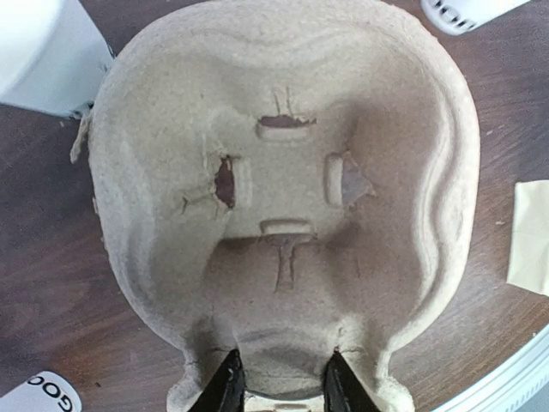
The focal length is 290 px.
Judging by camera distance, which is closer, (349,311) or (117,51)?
(349,311)

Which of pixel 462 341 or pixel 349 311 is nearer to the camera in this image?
pixel 349 311

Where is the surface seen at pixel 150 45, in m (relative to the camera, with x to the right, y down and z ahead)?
(-0.034, -0.043, 0.060)

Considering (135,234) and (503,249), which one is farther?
(503,249)

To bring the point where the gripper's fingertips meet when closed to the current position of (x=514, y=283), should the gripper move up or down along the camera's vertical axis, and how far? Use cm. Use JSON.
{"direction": "down", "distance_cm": 2.4}

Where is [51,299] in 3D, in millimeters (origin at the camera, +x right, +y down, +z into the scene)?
(-211, 77, 199)

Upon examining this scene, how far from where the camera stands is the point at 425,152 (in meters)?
0.07

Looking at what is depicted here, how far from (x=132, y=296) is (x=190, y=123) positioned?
0.06 m

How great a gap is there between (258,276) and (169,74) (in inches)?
2.77

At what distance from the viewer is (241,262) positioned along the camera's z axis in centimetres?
10.5

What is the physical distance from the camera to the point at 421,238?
73 millimetres

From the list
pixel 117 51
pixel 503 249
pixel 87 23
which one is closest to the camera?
pixel 87 23

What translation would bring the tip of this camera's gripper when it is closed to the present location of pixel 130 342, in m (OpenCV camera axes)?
(-0.132, 0.057, 0.116)

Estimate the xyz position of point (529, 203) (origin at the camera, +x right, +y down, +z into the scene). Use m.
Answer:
(0.274, -0.012, 0.239)

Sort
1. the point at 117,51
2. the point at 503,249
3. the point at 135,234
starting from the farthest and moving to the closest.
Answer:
the point at 503,249, the point at 117,51, the point at 135,234

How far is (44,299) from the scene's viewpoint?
7.79 inches

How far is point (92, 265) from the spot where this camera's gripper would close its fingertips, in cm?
19.3

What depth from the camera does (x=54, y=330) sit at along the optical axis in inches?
7.89

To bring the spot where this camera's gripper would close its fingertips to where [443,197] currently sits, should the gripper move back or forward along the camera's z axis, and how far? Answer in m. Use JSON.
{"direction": "back", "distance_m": 0.026}

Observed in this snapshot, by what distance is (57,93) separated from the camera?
128 mm

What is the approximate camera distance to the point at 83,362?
0.20 meters

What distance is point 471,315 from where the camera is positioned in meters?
0.24

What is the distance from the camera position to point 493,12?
0.16 metres

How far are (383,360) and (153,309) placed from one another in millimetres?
75

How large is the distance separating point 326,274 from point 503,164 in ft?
0.86

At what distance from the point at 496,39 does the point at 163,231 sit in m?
0.37

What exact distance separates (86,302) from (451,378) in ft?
1.22
